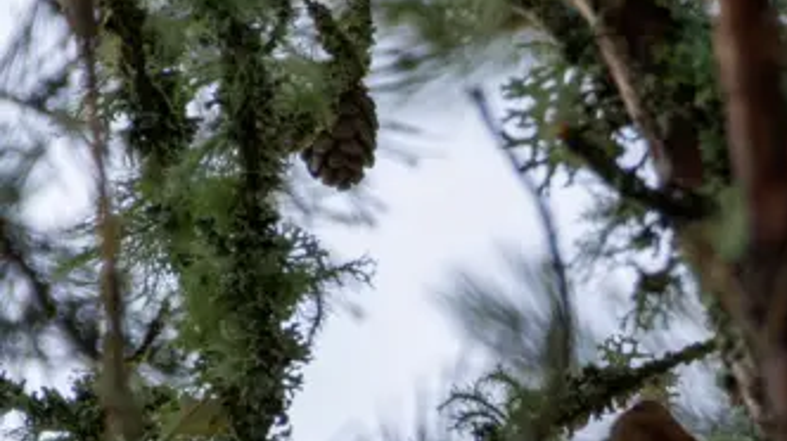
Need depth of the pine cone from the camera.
approximately 36.6 inches

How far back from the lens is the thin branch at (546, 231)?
approximately 32.5 inches

